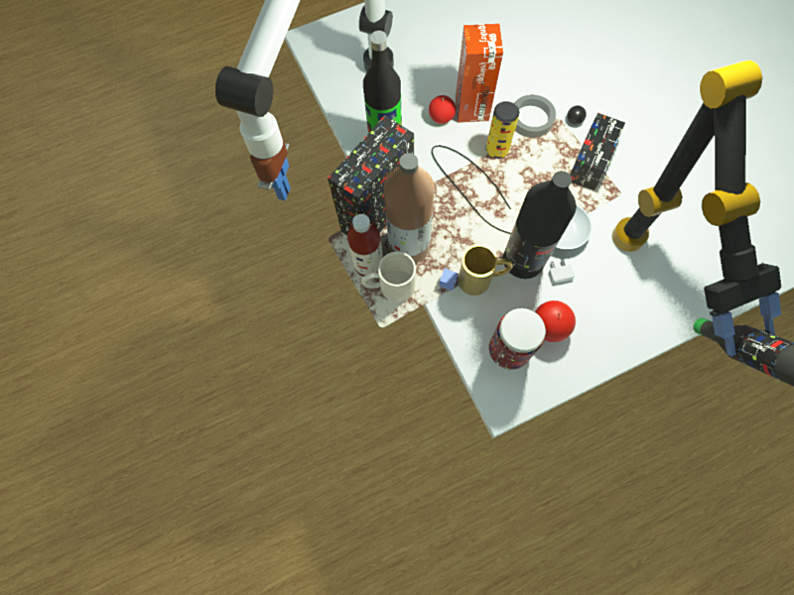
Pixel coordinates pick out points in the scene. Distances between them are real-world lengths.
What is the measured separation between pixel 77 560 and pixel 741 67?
2172mm

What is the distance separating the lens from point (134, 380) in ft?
6.581

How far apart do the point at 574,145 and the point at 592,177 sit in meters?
0.118

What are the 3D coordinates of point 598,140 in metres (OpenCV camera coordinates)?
(0.425, -0.331, 1.172)

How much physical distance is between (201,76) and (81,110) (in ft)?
1.746

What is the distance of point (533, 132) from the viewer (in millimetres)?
1246

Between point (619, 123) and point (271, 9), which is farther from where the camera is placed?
point (619, 123)

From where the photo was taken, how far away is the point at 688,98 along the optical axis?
129.4cm

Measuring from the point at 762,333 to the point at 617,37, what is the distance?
2.779ft

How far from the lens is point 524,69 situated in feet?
4.372

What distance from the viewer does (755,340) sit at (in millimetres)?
867

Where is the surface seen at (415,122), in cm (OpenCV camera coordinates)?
(4.2, -40.5, 128.8)

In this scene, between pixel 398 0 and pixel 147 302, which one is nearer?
pixel 398 0

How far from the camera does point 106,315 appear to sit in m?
2.092

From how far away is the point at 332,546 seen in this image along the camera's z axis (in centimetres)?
180.4

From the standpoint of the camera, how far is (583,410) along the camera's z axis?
193.5cm

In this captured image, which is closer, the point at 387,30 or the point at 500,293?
the point at 500,293
